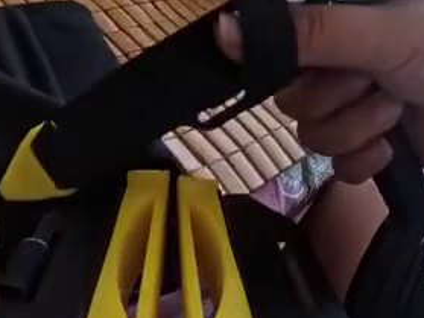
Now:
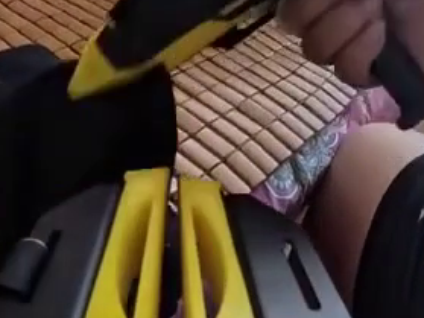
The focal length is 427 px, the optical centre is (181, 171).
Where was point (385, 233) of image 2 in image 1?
[387, 247]
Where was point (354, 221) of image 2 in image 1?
[356, 230]
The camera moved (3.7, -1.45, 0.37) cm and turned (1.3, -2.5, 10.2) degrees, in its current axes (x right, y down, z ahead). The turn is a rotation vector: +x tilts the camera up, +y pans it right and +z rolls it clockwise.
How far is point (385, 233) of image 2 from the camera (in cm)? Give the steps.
Same point in image 1: (387, 247)
Lens distortion: too large to triangulate
Estimated depth ≈ 37.3 cm
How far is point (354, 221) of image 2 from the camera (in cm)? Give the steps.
Same point in image 1: (356, 230)
Lens distortion: too large to triangulate
Estimated depth ≈ 42.6 cm
